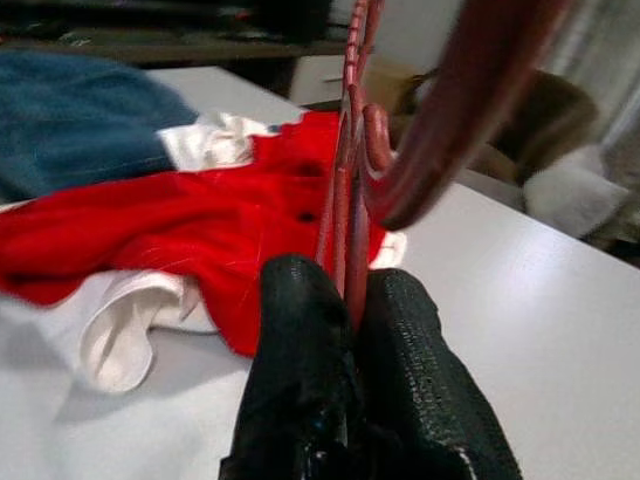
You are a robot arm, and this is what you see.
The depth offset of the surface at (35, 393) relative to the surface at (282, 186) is -0.114 m.
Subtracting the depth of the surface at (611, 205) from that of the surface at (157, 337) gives -0.853 m.
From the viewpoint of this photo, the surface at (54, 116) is 0.465 m away.
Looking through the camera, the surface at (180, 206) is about 0.321 m away.
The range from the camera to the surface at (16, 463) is 0.225 m.
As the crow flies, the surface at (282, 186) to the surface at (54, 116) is 0.266 m.
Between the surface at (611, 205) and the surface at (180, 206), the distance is 1.167 m.
